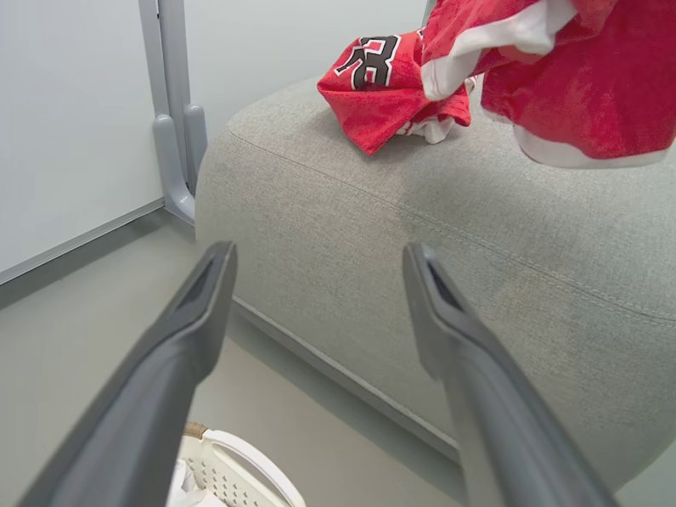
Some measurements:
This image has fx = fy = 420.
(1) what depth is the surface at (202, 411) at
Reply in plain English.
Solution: From the look of it, the surface at (202, 411) is 0.560 m from the camera.
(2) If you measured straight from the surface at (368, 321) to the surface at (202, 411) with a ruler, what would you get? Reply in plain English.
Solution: The Euclidean distance from the surface at (368, 321) to the surface at (202, 411) measures 0.289 m.
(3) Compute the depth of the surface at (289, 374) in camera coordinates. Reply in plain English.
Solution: The camera sees the surface at (289, 374) at a depth of 0.626 m.
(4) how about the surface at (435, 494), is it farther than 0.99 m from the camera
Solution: no
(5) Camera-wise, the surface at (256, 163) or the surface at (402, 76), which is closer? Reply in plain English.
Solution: Weighing the surface at (256, 163) against the surface at (402, 76) for camera distance, the nearer is the surface at (402, 76).
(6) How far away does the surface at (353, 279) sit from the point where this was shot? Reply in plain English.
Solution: The depth of the surface at (353, 279) is 0.435 m.
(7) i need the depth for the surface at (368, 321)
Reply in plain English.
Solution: The estimated depth of the surface at (368, 321) from the camera is 0.446 m.
